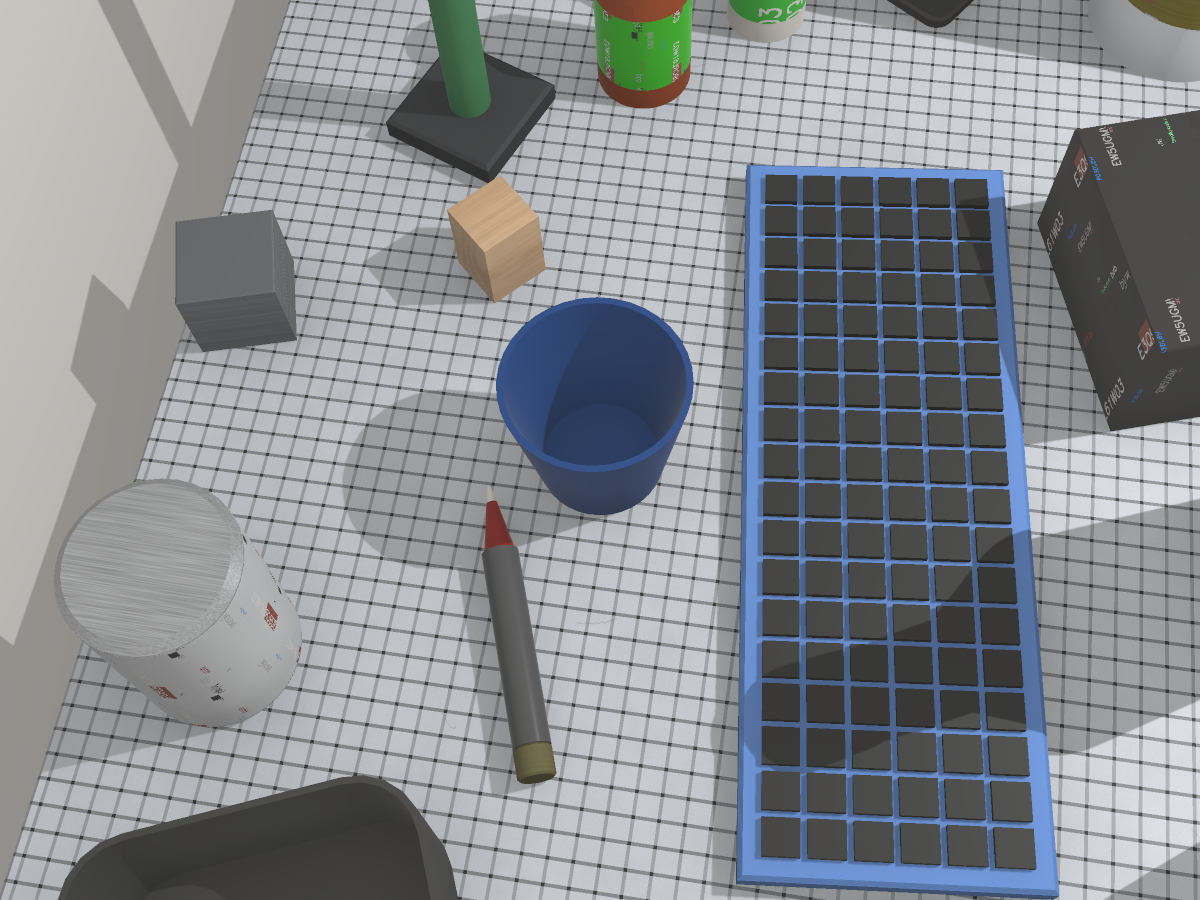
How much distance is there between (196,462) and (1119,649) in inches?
17.16

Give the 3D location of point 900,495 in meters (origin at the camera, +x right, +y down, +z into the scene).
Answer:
(0.137, 0.021, 0.666)

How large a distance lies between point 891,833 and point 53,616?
43.9cm

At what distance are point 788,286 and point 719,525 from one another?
125 mm

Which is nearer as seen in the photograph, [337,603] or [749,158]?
[337,603]

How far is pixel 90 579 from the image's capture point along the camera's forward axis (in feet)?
1.849

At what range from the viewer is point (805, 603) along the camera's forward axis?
64.9 cm

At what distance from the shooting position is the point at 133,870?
1.927 feet

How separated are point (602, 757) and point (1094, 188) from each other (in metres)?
0.338

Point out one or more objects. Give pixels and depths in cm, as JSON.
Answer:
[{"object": "can", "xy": [178, 602], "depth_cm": 55.8}, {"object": "block", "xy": [497, 238], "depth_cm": 69.9}]

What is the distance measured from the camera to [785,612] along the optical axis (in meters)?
0.644

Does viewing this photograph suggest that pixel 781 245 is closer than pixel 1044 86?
Yes

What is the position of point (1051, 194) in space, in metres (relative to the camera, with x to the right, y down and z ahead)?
(0.221, -0.125, 0.719)

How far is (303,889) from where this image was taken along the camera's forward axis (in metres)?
0.615

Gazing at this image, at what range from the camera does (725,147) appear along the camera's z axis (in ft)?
2.540

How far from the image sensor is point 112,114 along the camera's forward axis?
755 mm

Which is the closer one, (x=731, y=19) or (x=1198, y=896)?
(x=1198, y=896)

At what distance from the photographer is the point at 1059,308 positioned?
28.52 inches
